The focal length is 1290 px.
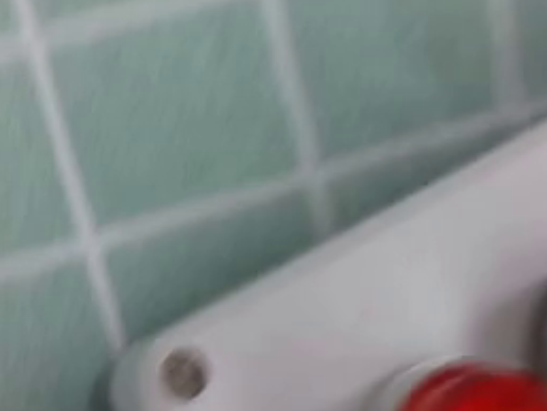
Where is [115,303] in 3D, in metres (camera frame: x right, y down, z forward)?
(-0.031, 0.019, 0.253)

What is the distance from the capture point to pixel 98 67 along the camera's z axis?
0.257m

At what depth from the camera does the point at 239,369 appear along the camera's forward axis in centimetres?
19.2

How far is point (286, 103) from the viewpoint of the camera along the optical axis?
0.872 ft

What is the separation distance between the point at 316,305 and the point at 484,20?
0.348 feet

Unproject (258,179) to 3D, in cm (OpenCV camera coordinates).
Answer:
(-0.3, -0.5, 26.3)

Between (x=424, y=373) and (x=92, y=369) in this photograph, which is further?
(x=92, y=369)

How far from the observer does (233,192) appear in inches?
10.28

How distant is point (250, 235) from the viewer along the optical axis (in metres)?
0.261

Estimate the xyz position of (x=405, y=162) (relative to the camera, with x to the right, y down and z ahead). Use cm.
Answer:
(2.7, -0.9, 27.1)

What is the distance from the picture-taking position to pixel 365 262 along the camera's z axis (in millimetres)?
198

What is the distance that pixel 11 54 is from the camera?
25.3 centimetres

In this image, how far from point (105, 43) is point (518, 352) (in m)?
0.107

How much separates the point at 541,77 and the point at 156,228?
0.090 m

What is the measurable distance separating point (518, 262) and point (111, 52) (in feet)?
0.322

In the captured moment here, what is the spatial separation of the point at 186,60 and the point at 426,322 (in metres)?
0.089

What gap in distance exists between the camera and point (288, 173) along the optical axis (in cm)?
26.4

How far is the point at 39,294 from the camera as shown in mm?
250

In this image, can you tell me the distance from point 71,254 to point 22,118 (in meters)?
0.029

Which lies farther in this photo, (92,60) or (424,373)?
(92,60)
